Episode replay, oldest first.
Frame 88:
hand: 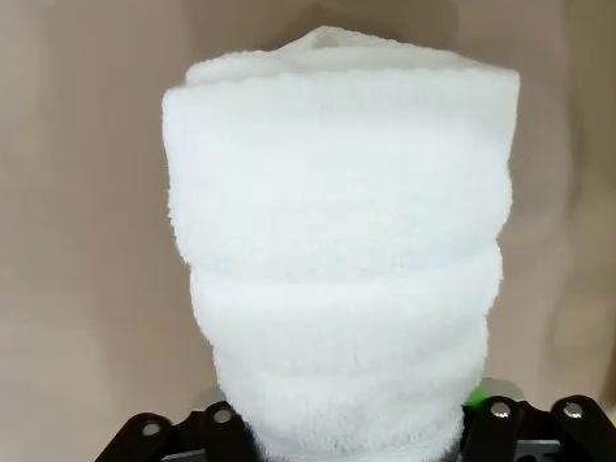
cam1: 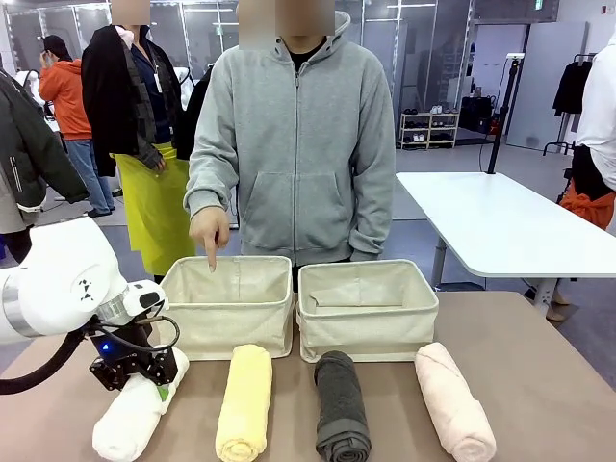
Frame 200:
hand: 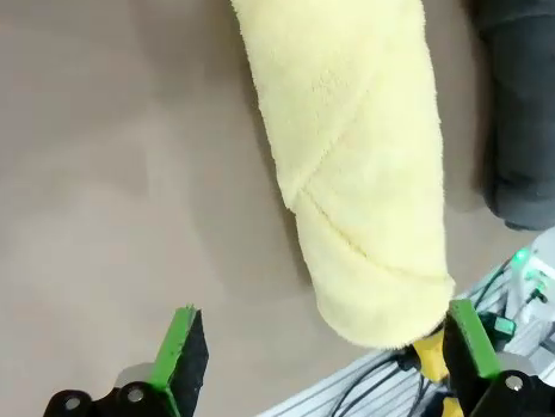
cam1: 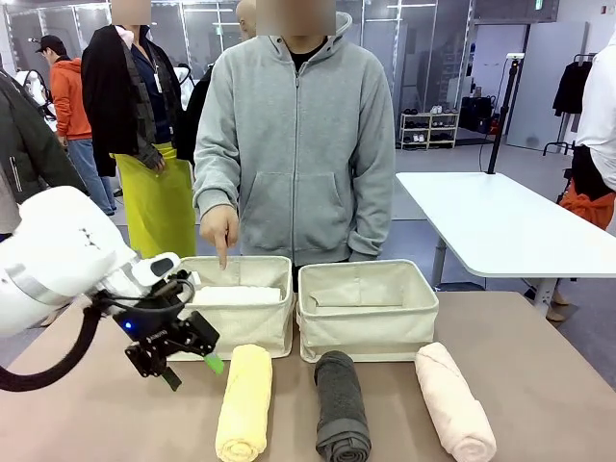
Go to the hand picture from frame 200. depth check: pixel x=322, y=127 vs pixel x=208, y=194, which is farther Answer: pixel x=208, y=194
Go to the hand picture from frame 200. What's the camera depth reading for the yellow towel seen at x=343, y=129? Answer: 0.171 m
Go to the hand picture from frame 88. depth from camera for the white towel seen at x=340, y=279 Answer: 0.082 m
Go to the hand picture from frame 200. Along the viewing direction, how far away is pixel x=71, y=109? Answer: 0.178 m
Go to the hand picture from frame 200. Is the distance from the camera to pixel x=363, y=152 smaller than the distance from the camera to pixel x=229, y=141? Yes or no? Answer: yes
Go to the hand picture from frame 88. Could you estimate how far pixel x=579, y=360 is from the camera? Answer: 0.203 m
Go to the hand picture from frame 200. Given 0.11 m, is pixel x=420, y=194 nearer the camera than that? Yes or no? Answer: no
